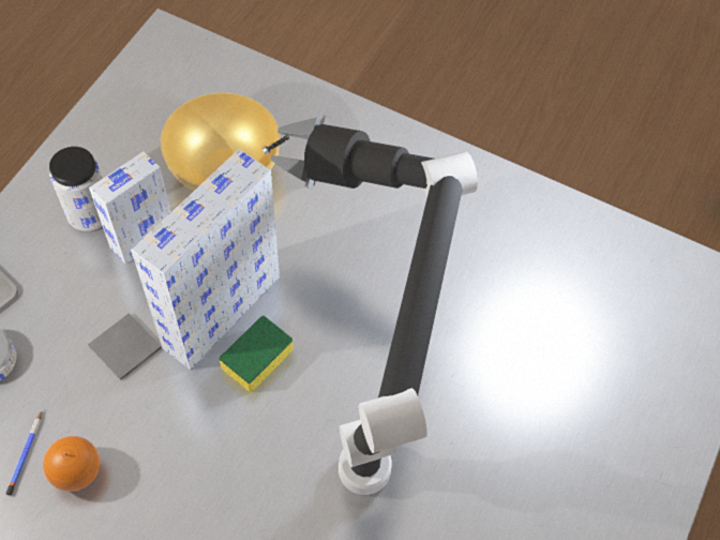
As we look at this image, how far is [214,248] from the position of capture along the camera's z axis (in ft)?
4.543

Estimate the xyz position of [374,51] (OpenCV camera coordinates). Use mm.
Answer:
(40, -599, 2876)

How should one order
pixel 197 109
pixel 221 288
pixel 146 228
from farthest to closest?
pixel 197 109, pixel 146 228, pixel 221 288

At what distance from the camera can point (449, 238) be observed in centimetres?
131.6

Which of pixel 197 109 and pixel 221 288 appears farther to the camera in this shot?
pixel 197 109

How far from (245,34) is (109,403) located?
1.599 metres

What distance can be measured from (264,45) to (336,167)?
1.533 meters

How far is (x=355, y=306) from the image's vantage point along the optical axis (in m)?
1.620

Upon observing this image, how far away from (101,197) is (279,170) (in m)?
0.340

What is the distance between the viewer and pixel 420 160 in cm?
140.2

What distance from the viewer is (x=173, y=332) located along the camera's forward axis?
4.835ft

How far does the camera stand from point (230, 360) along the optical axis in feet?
5.015

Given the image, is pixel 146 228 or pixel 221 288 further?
pixel 146 228

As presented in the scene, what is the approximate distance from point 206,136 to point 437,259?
0.622 metres

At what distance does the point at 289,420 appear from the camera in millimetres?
1525

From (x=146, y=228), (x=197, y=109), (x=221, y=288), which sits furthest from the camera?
(x=197, y=109)

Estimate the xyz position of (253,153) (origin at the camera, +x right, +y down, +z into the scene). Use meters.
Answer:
(-0.177, -0.193, 1.746)

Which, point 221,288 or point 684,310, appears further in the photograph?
point 684,310

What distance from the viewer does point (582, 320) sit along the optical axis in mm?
1618

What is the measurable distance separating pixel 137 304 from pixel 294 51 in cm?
142.2

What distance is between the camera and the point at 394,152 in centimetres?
141.3

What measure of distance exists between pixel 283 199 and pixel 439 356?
371 mm

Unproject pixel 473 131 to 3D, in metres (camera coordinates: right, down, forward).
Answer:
(0.298, -0.366, 2.752)
